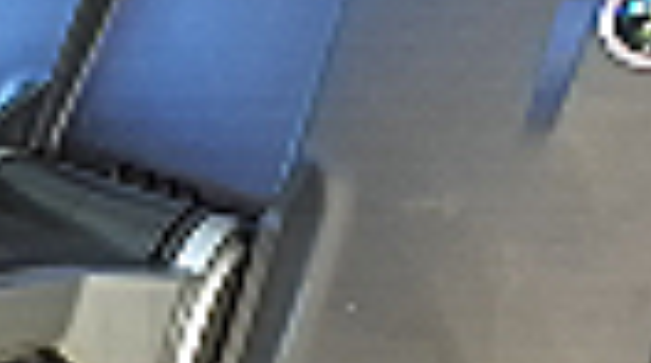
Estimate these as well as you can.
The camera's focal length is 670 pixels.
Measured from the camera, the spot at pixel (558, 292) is 15in away.
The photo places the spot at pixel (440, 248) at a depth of 16in.
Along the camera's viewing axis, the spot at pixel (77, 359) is 11in out.
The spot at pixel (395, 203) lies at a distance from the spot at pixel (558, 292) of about 4in.
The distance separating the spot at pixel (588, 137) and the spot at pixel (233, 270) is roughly 8in.
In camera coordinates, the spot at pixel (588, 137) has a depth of 16in.
